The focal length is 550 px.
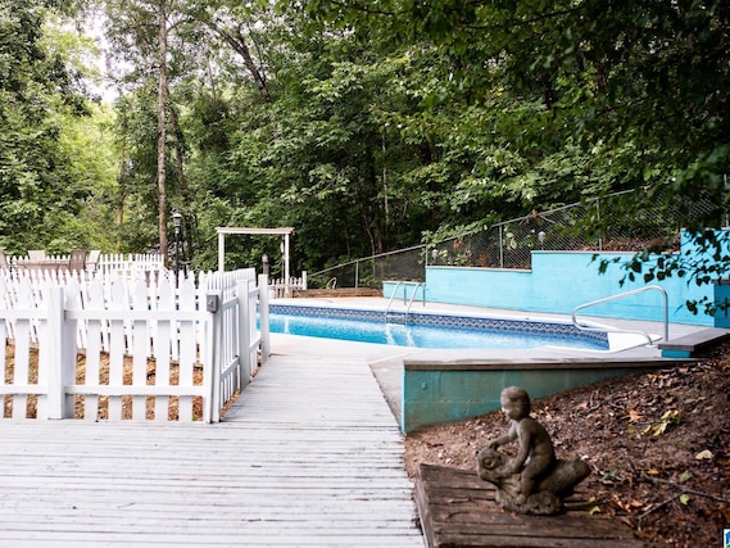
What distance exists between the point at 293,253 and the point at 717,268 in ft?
55.6

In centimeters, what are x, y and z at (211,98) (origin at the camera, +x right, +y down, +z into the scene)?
(-587, -669, 2084)

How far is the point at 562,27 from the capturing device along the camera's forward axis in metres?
2.91

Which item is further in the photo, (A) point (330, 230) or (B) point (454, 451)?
(A) point (330, 230)

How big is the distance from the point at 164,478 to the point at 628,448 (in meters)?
2.55

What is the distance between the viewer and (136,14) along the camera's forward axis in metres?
19.0

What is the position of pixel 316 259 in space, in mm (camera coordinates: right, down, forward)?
(-1712, -495, 19225)

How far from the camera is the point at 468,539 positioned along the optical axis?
2077 millimetres

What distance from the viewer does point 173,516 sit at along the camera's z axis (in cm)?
263

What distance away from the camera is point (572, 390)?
3989 millimetres

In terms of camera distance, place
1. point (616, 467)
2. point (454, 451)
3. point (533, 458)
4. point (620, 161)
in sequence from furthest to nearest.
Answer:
1. point (620, 161)
2. point (454, 451)
3. point (616, 467)
4. point (533, 458)

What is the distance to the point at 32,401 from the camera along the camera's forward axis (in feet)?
20.6

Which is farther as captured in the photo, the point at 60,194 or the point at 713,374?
the point at 60,194

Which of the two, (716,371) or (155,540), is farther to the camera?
(716,371)

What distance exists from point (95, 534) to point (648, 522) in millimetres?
2370

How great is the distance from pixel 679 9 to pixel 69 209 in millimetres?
20285

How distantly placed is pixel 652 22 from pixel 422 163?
51.2ft

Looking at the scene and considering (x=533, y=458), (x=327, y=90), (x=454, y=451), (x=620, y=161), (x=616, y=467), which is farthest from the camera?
(x=327, y=90)

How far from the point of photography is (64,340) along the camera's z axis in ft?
13.5

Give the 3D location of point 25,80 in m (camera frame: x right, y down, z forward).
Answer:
(-11.49, -6.54, 18.45)

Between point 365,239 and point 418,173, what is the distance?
12.7 feet

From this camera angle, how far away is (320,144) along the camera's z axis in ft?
53.2

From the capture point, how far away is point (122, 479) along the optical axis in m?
3.04
